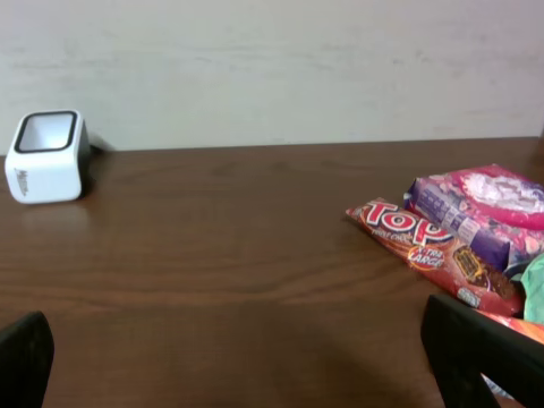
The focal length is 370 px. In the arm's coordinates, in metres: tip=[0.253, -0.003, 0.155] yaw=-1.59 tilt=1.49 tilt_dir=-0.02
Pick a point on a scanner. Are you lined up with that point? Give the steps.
Scanner: at (44, 156)
Where the gripper would land, going straight down: below the picture
Error right in the picture: about -0.227 m
Error up in the picture: about 0.353 m
Picture right, in the arm's axes = (cos(yaw), sin(yaw)) = (cos(-1.59), sin(-1.59)) = (-0.019, -1.000)
Picture up, in the arm's axes = (-sin(yaw), cos(yaw)) = (1.000, -0.019)
Move = error right * picture right + error up * picture up = -0.227 * (-0.019, -1.000) + 0.353 * (1.000, -0.019) = (0.357, 0.220) m
Target = tip + move = (0.253, -0.003) + (0.357, 0.220) = (0.610, 0.217) m
Length of the move = sqrt(0.357^2 + 0.220^2) = 0.419 m
Lined up (within 0.02 m)? 0.419 >= 0.02, so no
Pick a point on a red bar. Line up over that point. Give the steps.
Red bar: at (428, 249)
Where the gripper would land, going straight down: below the picture
Error right in the picture: about 0.184 m
Error up in the picture: about 0.210 m
Picture right, in the arm's axes = (cos(yaw), sin(yaw)) = (cos(-1.59), sin(-1.59)) = (-0.019, -1.000)
Picture up, in the arm's axes = (-sin(yaw), cos(yaw)) = (1.000, -0.019)
Move = error right * picture right + error up * picture up = 0.184 * (-0.019, -1.000) + 0.210 * (1.000, -0.019) = (0.207, -0.188) m
Target = tip + move = (0.253, -0.003) + (0.207, -0.188) = (0.460, -0.191) m
Length of the move = sqrt(0.207^2 + (-0.188)^2) = 0.280 m
Lined up already (within 0.02 m)? 0.280 >= 0.02, so no
